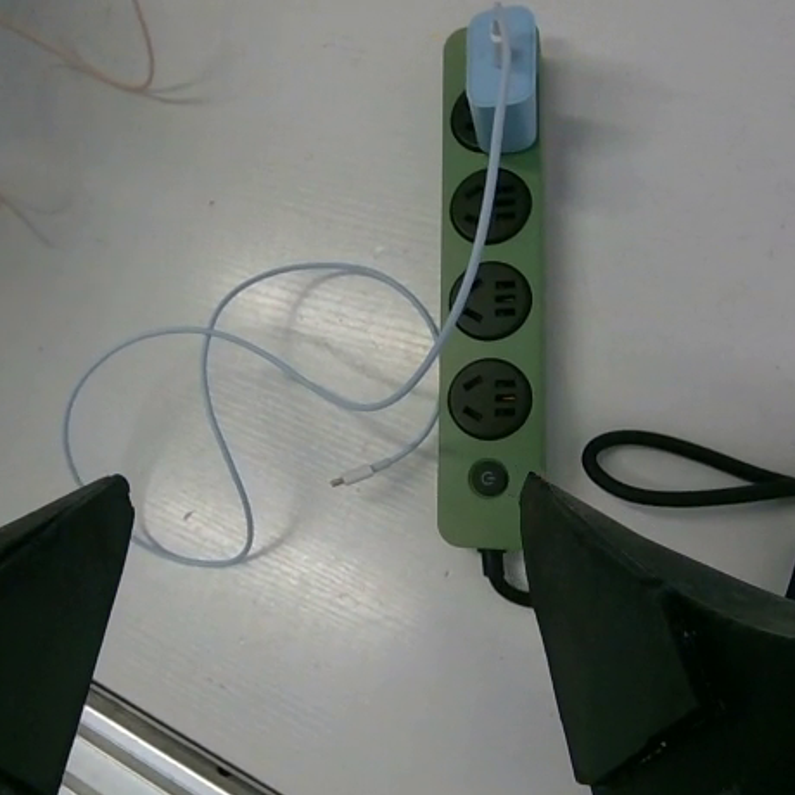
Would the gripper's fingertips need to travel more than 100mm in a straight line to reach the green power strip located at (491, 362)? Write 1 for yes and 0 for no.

1

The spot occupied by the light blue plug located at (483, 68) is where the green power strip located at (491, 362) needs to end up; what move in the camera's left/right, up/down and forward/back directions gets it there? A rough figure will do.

9mm left, 118mm up, 28mm back

